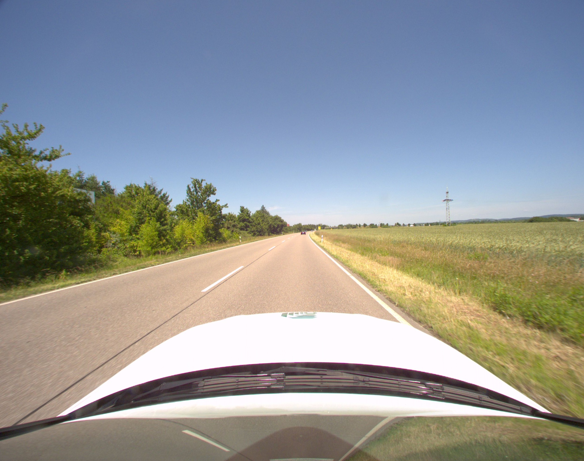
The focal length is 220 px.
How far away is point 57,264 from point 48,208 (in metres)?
3.64

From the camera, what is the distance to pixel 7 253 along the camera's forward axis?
7614mm

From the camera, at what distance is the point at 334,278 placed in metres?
6.83

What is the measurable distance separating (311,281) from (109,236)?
17332 millimetres

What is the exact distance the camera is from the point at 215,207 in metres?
26.9

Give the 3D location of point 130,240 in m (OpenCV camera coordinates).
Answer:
(-12.42, 0.85, 16.38)

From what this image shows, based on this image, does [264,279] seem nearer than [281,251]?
Yes

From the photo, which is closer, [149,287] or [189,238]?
[149,287]

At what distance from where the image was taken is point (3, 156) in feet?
26.1

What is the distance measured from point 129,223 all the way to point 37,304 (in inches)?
517

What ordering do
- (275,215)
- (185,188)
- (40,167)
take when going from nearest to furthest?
(40,167) → (185,188) → (275,215)

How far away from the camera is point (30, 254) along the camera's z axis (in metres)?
8.82

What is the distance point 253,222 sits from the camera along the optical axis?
46.8 m

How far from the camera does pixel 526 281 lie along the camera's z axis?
17.9ft

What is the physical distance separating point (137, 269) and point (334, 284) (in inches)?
322

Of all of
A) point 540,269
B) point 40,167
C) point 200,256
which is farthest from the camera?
point 200,256

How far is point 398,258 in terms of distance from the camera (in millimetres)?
9949

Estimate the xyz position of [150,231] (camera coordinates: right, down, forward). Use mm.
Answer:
(-10423, 202, 15606)

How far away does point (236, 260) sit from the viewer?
37.4 feet

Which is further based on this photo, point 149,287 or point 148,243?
point 148,243

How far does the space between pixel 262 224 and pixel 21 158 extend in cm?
5177

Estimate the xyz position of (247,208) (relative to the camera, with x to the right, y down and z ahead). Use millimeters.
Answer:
(-10970, -4601, 48913)

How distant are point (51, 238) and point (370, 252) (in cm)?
1545
